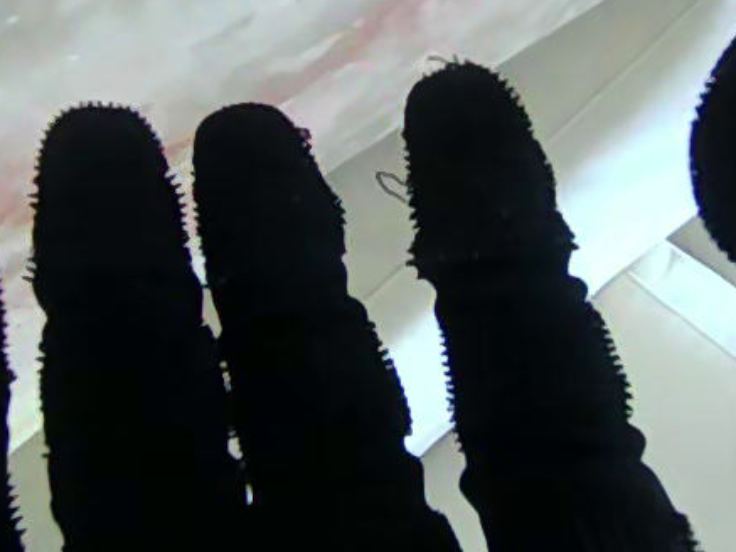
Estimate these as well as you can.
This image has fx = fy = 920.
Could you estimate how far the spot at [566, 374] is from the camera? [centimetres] 10.7cm
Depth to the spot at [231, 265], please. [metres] 0.110m
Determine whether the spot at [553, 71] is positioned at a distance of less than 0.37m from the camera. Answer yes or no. no
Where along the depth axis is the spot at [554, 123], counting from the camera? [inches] 20.6in
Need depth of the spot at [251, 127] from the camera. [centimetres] 11.5cm
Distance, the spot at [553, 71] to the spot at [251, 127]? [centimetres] 44.8cm
